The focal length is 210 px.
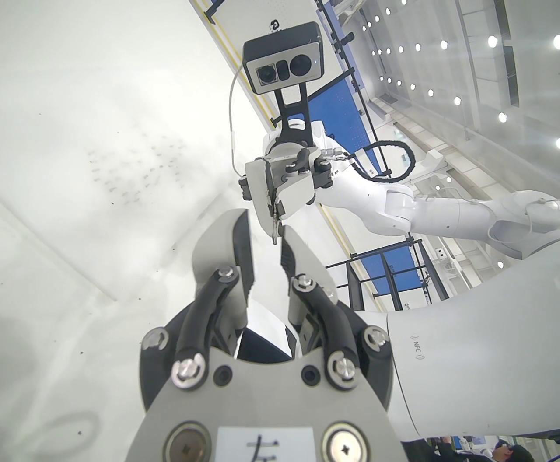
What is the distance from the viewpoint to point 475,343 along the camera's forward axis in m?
0.291

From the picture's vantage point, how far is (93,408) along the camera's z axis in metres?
0.137

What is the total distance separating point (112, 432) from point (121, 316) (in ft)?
0.280

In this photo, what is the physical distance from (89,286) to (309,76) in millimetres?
254

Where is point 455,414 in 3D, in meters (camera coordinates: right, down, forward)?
(0.267, 0.267, 0.271)

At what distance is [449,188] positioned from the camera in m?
5.493

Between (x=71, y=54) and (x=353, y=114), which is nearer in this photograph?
(x=71, y=54)

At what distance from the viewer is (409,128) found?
20.772 feet

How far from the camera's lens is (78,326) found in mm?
146

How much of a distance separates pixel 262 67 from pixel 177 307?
245 mm

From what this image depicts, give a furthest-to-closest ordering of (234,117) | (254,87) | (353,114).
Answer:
(353,114) → (234,117) → (254,87)

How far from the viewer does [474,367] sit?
27.6 cm

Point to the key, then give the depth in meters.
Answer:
(275, 228), 0.153 meters

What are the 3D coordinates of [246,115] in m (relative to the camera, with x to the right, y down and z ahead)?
(-0.069, -0.308, 0.551)

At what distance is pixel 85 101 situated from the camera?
0.193 meters

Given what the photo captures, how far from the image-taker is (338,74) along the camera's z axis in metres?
2.425

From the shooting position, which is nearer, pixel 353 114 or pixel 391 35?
pixel 353 114

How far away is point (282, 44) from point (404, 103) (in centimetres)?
877.4
